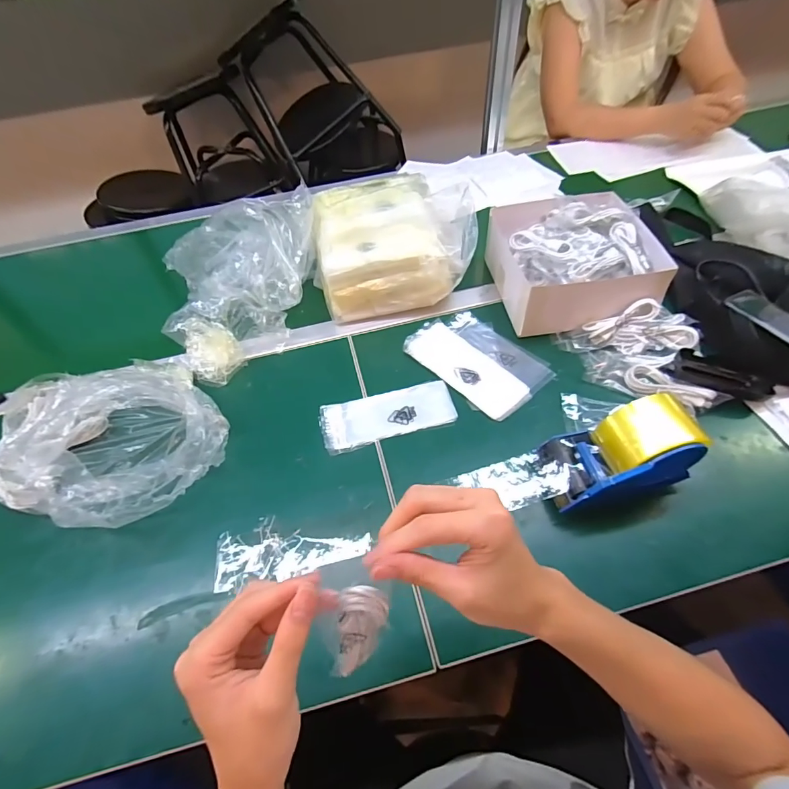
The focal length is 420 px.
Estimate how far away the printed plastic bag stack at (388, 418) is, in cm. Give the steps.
Opposite edges: (321, 432), (453, 402)
Real size ≈ 17.6 cm
Size in the image = sqrt((453 - 321)^2 + (432 - 402)^2) = 135 px
Distance from the camera = focal length * real size / size in the image = 420 * 17.6 / 135 = 54.8 cm
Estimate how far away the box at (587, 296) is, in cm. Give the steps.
Opposite edges: (486, 264), (676, 264)
Real size ≈ 28.6 cm
Size in the image = 676 - 486 = 190 px
Distance from the camera = focal length * real size / size in the image = 420 * 28.6 / 190 = 63.2 cm
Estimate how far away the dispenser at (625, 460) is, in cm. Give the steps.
Opposite edges: (554, 501), (710, 441)
Real size ≈ 17.5 cm
Size in the image = sqrt((710 - 554)^2 + (501 - 441)^2) = 167 px
Distance from the camera = focal length * real size / size in the image = 420 * 17.5 / 167 = 44.0 cm
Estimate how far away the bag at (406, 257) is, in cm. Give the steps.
Opposite edges: (314, 239), (477, 239)
Real size ≈ 25.9 cm
Size in the image = 477 - 314 = 163 px
Distance from the camera = focal length * real size / size in the image = 420 * 25.9 / 163 = 66.7 cm
